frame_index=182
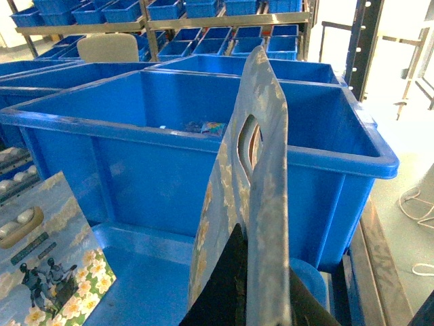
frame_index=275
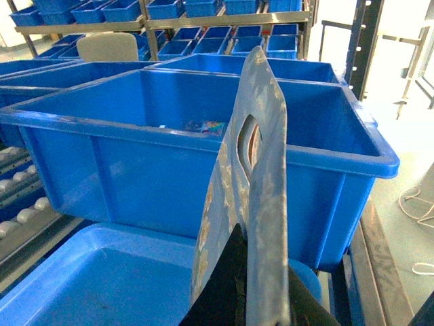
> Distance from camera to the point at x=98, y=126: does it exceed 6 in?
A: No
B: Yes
B
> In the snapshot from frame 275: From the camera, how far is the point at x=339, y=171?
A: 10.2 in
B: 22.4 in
A
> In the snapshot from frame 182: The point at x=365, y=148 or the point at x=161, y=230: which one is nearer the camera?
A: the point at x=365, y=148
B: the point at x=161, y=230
A
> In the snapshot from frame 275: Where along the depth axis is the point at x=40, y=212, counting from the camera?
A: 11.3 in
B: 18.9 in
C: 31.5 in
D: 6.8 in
B
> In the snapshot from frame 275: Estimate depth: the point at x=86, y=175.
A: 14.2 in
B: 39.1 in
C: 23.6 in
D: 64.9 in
A
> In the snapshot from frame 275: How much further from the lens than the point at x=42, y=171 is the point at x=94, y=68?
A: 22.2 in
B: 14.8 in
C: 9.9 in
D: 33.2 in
A
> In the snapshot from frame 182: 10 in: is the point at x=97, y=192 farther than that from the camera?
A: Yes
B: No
A
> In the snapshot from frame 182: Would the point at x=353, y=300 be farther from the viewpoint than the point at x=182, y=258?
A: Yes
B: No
B
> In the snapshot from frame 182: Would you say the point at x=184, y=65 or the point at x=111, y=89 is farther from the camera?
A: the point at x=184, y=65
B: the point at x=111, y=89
A
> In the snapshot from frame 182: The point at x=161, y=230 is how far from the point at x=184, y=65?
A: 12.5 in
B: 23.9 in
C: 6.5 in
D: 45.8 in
B
